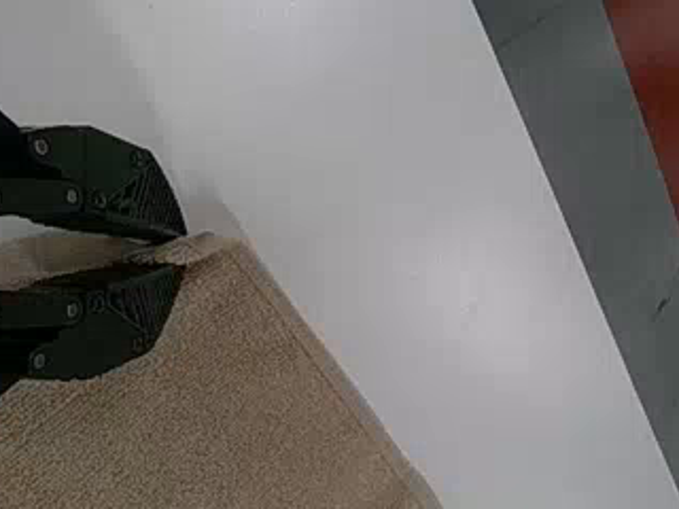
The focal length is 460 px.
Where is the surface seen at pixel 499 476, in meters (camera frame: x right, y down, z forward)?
(0.102, 0.141, 0.292)

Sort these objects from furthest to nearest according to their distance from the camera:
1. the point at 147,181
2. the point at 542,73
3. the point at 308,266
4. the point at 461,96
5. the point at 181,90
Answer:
the point at 542,73 → the point at 461,96 → the point at 308,266 → the point at 181,90 → the point at 147,181

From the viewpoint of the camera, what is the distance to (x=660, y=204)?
6.094 feet

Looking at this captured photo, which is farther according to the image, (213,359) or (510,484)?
(510,484)

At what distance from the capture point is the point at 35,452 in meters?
0.172

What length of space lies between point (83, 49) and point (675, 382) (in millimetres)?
2383

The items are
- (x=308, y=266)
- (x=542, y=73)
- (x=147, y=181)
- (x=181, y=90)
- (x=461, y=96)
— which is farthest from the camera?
(x=542, y=73)

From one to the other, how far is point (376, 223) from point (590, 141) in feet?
5.547

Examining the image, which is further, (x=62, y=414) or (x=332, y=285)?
(x=332, y=285)

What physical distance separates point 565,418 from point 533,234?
13.3cm

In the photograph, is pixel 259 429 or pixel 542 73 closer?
pixel 259 429

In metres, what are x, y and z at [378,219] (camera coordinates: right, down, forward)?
(0.021, -0.019, 0.245)

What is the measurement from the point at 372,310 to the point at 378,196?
0.061m

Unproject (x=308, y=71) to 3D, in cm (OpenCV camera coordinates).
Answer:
(-1.5, -9.0, 22.5)

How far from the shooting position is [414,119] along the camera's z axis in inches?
10.07

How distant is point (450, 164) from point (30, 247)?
0.695 feet

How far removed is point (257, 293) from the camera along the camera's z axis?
217 millimetres

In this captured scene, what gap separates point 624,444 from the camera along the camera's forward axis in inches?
13.96

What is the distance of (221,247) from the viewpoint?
0.675 feet

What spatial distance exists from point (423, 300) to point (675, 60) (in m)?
2.057

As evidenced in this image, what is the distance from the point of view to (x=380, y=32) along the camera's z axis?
244 mm

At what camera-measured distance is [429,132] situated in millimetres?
261

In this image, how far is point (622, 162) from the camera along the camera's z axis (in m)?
1.729
